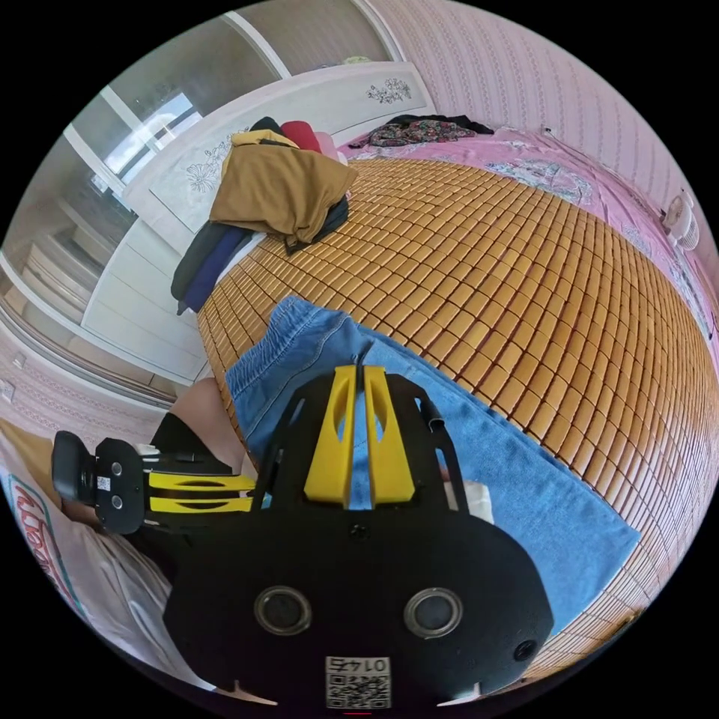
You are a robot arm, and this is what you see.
Input: Depth to the spot at (220, 449), please. Measure in centimetres. Digits only.
Output: 32.7
Input: Guess how far the spot at (478, 397) is from the lens. Measure in centimetres. Digits only.
Output: 22.7
Input: Depth to the spot at (428, 228), please. Measure in centimetres. Digits only.
Output: 35.2
Input: Who's farther from the camera here, the spot at (403, 201) or the spot at (208, 419)?
Output: spot at (403, 201)
Input: For this image, is the spot at (220, 408) less than 90 cm away from the camera?
Output: Yes.
